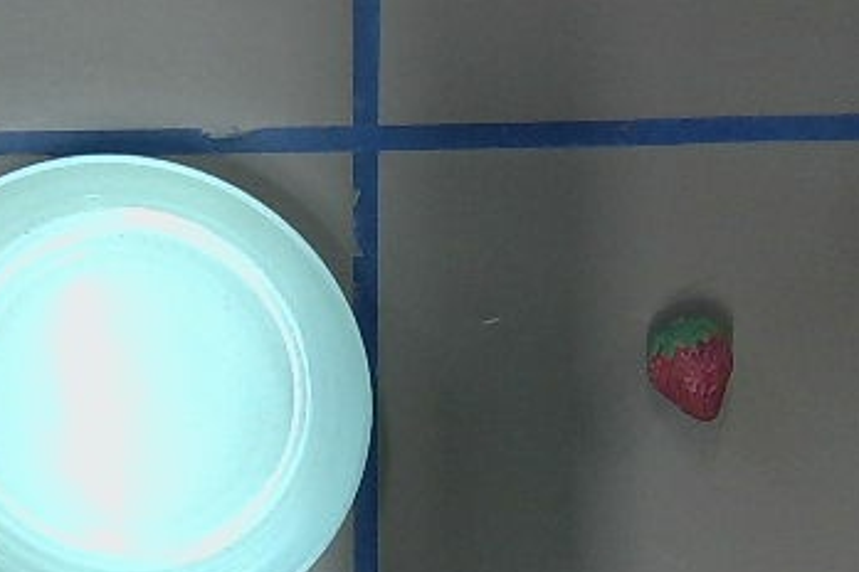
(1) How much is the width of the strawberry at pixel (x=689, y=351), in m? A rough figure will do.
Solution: About 0.03 meters
